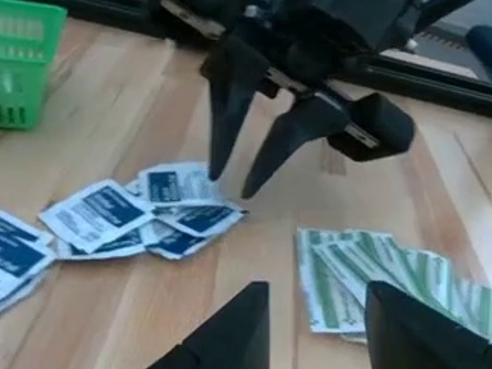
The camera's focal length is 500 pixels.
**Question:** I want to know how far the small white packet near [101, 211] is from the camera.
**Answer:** 0.286 meters

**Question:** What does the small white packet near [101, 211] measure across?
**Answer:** 0.050 meters

